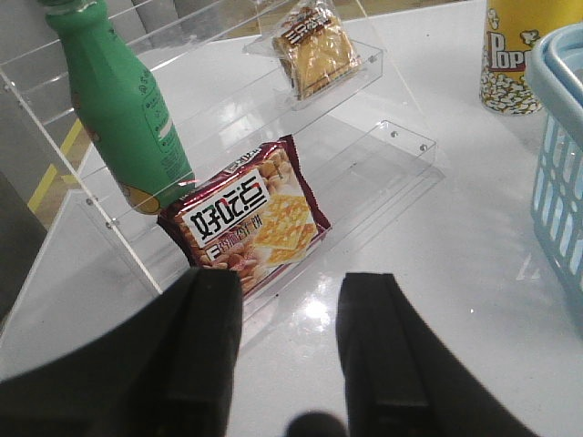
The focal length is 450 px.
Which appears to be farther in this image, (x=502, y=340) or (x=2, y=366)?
(x=2, y=366)

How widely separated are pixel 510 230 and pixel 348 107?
11.71 inches

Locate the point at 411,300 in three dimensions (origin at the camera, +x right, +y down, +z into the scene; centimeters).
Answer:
(11.3, 9.7, 42.5)

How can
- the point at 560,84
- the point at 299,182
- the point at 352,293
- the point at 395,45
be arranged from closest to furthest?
1. the point at 352,293
2. the point at 560,84
3. the point at 299,182
4. the point at 395,45

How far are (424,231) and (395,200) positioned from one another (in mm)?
55

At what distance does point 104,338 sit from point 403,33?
2.667 ft

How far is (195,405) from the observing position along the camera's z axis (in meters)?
0.071

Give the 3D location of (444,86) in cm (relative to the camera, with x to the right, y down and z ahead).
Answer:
(22.4, -16.6, 66.2)

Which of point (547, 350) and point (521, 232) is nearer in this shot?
point (547, 350)

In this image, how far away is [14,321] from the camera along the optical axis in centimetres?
48.1

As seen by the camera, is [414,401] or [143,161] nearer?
[414,401]

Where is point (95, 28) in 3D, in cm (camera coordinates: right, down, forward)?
(-13.5, -11.6, 30.9)

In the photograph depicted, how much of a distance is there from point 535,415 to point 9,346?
48.7 cm

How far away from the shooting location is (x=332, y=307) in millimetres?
432

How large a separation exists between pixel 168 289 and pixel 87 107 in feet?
0.921

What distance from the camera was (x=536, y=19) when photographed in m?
0.490

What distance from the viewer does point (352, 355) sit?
3.56 inches

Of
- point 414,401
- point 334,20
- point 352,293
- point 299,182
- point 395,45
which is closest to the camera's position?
point 414,401

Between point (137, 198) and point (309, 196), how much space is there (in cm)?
16.5

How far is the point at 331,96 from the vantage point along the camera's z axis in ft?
1.607

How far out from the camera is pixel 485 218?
478 millimetres

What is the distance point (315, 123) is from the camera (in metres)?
0.650

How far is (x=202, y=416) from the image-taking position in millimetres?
72
